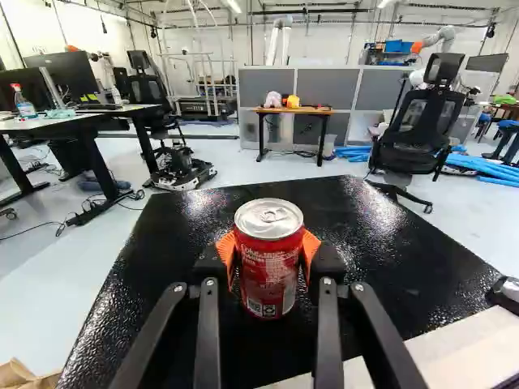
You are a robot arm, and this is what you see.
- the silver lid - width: 5.5 cm
